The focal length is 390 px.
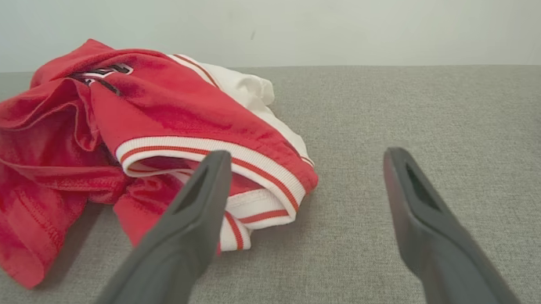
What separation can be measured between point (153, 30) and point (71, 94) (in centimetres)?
47.7

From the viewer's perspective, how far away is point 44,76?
0.264 metres

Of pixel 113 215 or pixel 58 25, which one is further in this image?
pixel 58 25

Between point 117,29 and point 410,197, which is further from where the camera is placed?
point 117,29

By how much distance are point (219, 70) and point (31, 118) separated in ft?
0.423

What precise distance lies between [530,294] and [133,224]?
0.734 feet

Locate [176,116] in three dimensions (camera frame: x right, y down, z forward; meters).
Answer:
(-0.055, -0.021, 0.237)

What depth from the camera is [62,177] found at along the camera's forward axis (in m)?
0.246

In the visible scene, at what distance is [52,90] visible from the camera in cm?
24.3

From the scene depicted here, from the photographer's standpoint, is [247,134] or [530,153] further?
[530,153]

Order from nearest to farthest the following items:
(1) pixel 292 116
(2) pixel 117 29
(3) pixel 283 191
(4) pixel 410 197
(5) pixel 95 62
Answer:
1. (4) pixel 410 197
2. (3) pixel 283 191
3. (5) pixel 95 62
4. (1) pixel 292 116
5. (2) pixel 117 29

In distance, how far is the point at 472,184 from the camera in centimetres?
25.7

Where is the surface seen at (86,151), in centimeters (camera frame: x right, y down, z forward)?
(-11.3, -0.1, 25.2)

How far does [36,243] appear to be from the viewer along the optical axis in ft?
0.752

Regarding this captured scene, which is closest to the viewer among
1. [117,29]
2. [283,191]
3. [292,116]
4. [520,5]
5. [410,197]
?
[410,197]

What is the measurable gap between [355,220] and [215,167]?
0.162 meters

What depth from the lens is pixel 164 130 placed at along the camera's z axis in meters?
0.232

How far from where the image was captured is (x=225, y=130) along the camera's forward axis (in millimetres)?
228

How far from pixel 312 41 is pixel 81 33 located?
1.334 feet

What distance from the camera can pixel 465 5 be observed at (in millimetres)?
563

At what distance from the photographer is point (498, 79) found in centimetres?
40.9

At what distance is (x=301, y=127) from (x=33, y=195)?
202 mm

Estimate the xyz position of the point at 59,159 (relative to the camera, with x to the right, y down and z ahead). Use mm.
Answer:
(-129, 4, 252)
